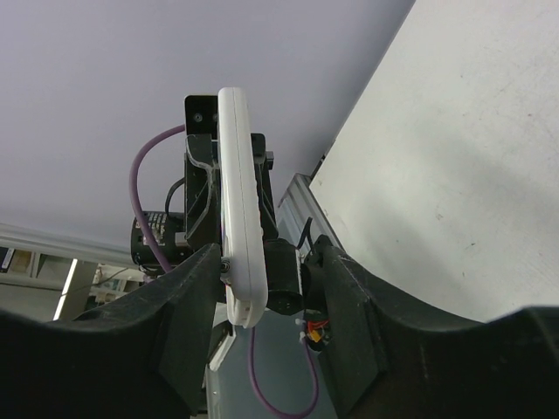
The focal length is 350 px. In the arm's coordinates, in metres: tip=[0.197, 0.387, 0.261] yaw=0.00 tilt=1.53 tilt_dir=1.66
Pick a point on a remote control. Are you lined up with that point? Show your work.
Remote control: at (240, 219)
Where the gripper would land if lowered vertically: (270, 251)
Offset right in the picture ≈ 0.000 m
Offset up in the picture ≈ 0.012 m
Picture right, in the arm's axes = (cos(yaw), sin(yaw)) = (cos(0.00), sin(0.00)) = (1.000, 0.000)
Picture up, in the arm's axes = (-sin(yaw), cos(yaw)) = (0.000, 1.000)
Move = offset right × picture right + offset up × picture up = 0.000 × (1.000, 0.000) + 0.012 × (0.000, 1.000) = (0.000, 0.012) m
Target = tip + move = (0.197, 0.387) + (0.000, 0.012) = (0.197, 0.399) m
Distance to move = √(0.000² + 0.012²) = 0.012 m
Lined up (within 0.02 m)? 0.012 < 0.02, so yes
